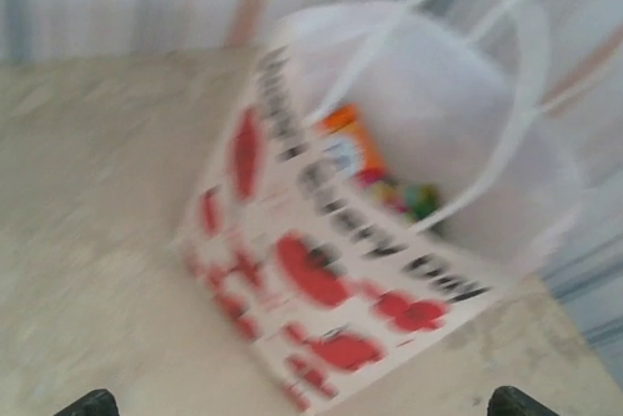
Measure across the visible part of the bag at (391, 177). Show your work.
Real span ≈ 18.8 cm
Opposite edges: (282, 22), (485, 309)
Span in the image = √((485 − 282)² + (309 − 22)²) = 352 px
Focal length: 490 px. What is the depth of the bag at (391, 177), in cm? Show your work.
Distance = focal length × real span ÷ span in the image = 490 × 18.8 ÷ 352 = 26.2 cm
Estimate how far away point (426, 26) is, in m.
0.338
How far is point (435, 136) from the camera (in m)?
0.385
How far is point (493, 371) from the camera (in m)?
0.548
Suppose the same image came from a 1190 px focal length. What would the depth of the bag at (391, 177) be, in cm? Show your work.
Distance = focal length × real span ÷ span in the image = 1190 × 18.8 ÷ 352 = 63.6 cm
